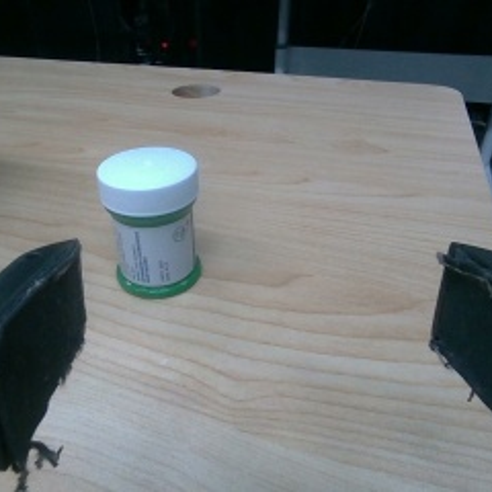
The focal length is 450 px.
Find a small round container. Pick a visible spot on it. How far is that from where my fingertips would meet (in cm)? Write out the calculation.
Where the fingertips would meet: at (249, 271), depth ≈ 11.2 cm
Small round container: at (146, 177), depth ≈ 17.1 cm
Forward = object depth - fingertip depth = 17.1 - 11.2 = 5.9 cm
Right of the fingertips ≈ -3.5 cm
Down from the fingertips ≈ -3.3 cm
Distance = √(forward² + right² + down²) = √(5.9² + (-3.5)² + (-3.3)²) = 7.6 cm
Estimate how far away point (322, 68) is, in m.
1.21
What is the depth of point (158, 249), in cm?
18.3
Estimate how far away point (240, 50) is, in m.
1.61
